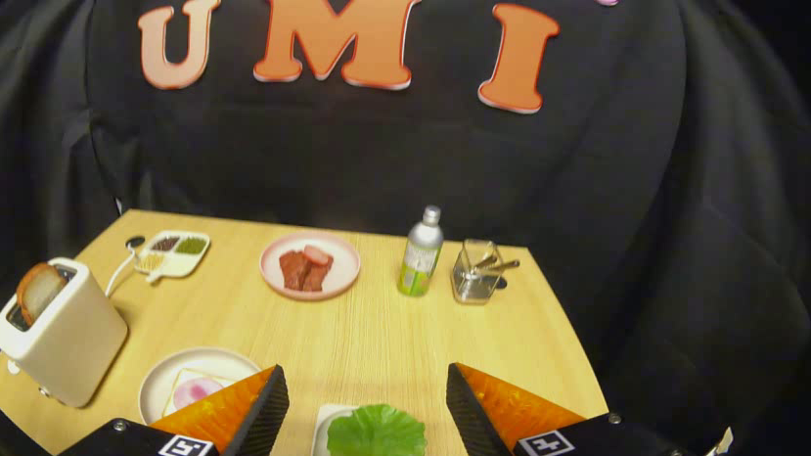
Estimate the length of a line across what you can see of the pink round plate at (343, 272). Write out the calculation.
True size ≈ 20.4 cm
Opposite edges: (259, 266), (359, 266)
Apparent size = 359 - 259 = 100 px
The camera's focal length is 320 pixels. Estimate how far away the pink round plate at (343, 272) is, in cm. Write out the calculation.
Depth = focal length × true size / apparent size = 320 × 20.4 / 100 = 65.3 cm
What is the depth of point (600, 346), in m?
0.738
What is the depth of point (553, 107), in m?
0.571
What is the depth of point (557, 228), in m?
0.736
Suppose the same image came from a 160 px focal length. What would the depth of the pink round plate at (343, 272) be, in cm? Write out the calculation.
Depth = focal length × true size / apparent size = 160 × 20.4 / 100 = 32.6 cm
